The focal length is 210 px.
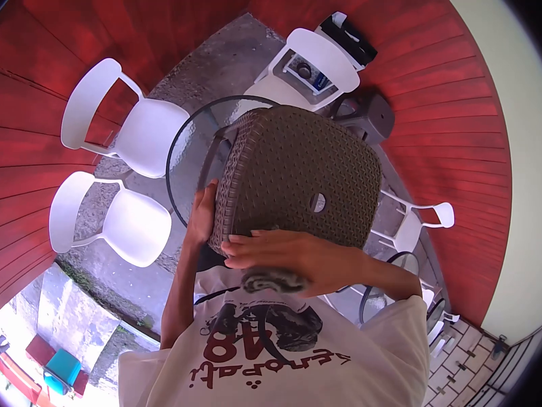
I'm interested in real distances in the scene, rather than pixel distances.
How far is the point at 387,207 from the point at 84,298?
3.118 m

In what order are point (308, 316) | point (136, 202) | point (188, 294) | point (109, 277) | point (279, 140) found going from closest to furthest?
point (279, 140) → point (188, 294) → point (308, 316) → point (136, 202) → point (109, 277)

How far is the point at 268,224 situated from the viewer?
298mm

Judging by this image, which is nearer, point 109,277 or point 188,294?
point 188,294

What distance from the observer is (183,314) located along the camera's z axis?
0.343 metres

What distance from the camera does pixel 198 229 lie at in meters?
0.346

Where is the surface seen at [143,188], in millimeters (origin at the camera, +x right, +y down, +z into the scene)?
(-883, -103, 1253)

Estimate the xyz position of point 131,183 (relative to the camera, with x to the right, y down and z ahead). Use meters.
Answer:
(-0.986, -0.144, 1.234)

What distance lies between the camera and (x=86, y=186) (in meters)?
0.558

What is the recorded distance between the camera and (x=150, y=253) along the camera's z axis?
36.08 inches

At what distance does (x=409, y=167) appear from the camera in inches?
69.29

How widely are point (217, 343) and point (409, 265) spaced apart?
142.3cm

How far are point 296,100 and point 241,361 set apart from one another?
1011mm

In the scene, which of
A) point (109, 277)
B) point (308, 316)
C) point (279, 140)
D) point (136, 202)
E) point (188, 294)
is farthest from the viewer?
point (109, 277)

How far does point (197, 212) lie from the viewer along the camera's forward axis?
13.55 inches

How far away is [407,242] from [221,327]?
5.673ft

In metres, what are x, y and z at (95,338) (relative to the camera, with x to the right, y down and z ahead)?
(-1.785, 1.438, 1.209)

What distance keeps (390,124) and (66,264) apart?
2.931 meters

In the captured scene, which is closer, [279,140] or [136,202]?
[279,140]

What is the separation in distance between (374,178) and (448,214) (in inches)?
62.97

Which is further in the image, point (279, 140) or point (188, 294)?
point (188, 294)

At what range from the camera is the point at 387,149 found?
5.717 feet

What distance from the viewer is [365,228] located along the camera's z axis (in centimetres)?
36.0
